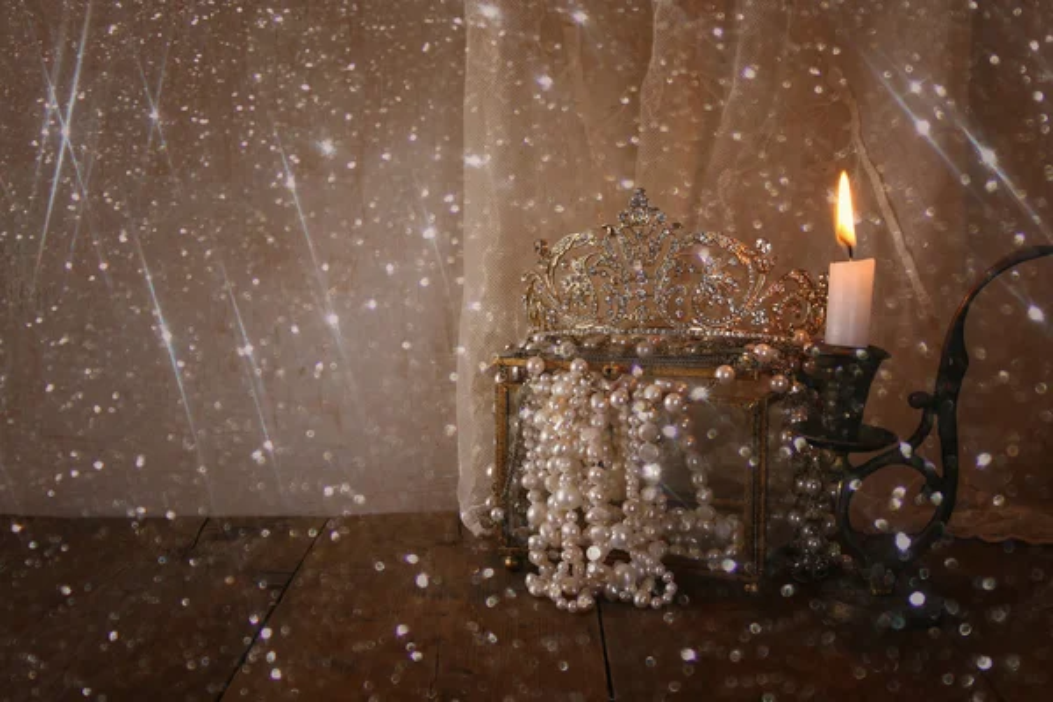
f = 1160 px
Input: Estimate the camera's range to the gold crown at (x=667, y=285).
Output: Depth: 58.9 cm.
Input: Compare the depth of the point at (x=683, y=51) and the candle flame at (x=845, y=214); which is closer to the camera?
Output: That would be the candle flame at (x=845, y=214).
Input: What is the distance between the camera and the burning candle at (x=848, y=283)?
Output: I'd estimate 50.8 cm.
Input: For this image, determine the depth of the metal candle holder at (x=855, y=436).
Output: Depth: 51.0 cm.
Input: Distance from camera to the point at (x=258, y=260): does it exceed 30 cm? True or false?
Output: true
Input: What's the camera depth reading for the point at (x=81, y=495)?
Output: Roughly 69.6 cm.
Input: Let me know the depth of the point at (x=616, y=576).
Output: 54.3 cm, roughly.
